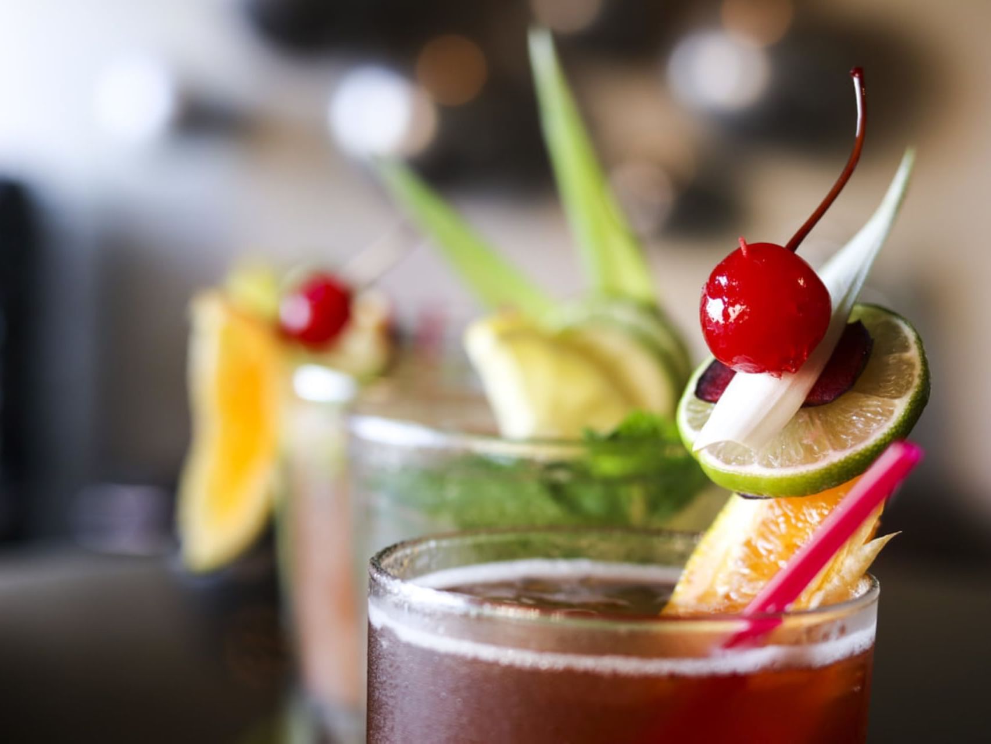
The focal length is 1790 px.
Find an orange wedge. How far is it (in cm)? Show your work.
Location: (228, 433)
Endpoints: (218, 565), (236, 309)
Apparent size = sqrt((236 - 218)**2 + (565 - 309)**2) = 257 px
True size ~ 8.0 cm
Distance = focal length * true size / apparent size = 1790 * 8.0 / 257 = 55.7 cm
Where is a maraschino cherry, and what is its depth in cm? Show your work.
Location: (773, 291)
Endpoints: (734, 368), (862, 70)
Apparent size = sqrt((862 - 734)**2 + (368 - 70)**2) = 324 px
True size ~ 4.8 cm
Distance = focal length * true size / apparent size = 1790 * 4.8 / 324 = 26.5 cm
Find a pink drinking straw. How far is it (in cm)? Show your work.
Location: (829, 538)
Endpoints: (729, 648), (913, 445)
Apparent size = sqrt((913 - 729)**2 + (648 - 445)**2) = 274 px
True size ~ 3.9 cm
Distance = focal length * true size / apparent size = 1790 * 3.9 / 274 = 25.5 cm
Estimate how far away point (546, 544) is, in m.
0.304
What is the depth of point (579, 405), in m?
0.399
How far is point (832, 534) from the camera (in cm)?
25.7
